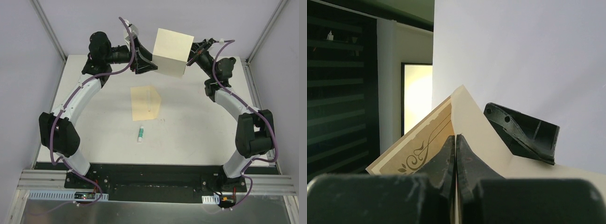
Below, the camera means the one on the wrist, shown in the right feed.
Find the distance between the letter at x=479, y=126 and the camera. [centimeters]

19.0

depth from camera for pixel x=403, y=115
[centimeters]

273.4

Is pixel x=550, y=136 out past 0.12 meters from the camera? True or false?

true

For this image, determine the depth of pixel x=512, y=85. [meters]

0.806

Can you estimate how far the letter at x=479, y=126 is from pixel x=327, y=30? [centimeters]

194.2

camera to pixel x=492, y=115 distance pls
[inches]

11.0

